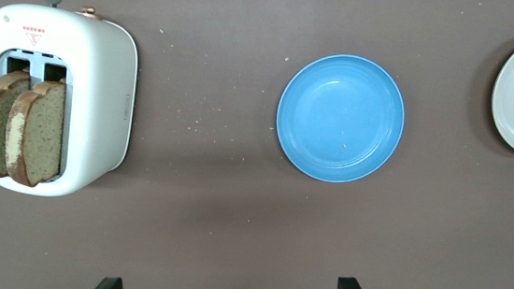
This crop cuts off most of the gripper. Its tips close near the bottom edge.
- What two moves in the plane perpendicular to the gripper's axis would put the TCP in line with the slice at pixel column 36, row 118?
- 21.3 cm left, then 7.5 cm up
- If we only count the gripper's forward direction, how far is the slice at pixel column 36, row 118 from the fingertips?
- 21.1 cm
